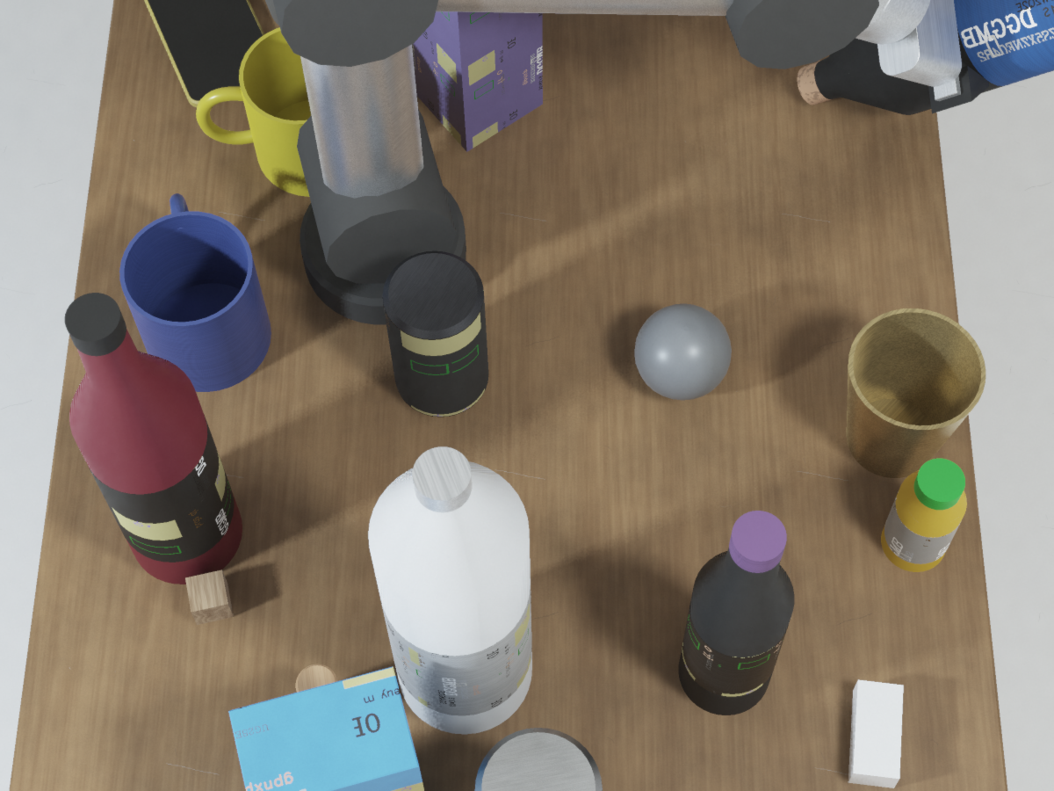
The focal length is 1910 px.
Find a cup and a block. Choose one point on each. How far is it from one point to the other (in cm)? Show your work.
Cup: at (909, 388), depth ≈ 132.1 cm
Block: at (209, 597), depth ≈ 125.2 cm
Offset in the image plane ≈ 49.1 cm
Depth offset = 132.1 − 125.2 = 6.9 cm
Straight-line distance = √(offset in the image plane² + depth offset²) = √(49.1² + 6.9²) = 49.6 cm
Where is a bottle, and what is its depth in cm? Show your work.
Position in the image: (455, 591)
Edges: (382, 606), (529, 574)
Apparent size = √((529 − 382)² + (606 − 574)²) = 150 px
Physical size ≈ 8.6 cm
Distance = focal length × physical size ÷ apparent size = 1910 × 8.6 ÷ 150 = 109.5 cm
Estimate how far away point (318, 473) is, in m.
1.318
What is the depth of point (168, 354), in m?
1.304
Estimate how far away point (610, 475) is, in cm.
131.5
